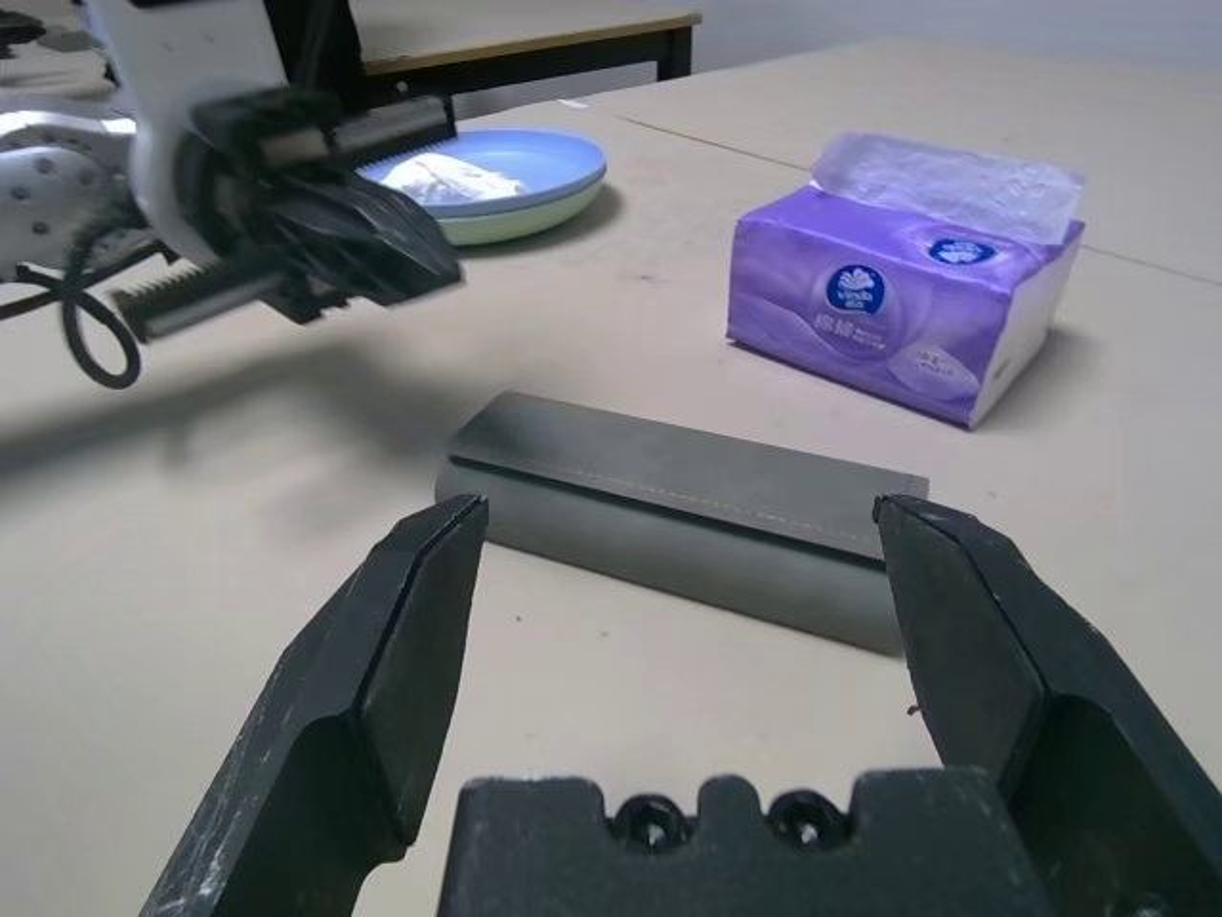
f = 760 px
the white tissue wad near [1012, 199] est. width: 28 millimeters
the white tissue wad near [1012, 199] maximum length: 103 millimeters
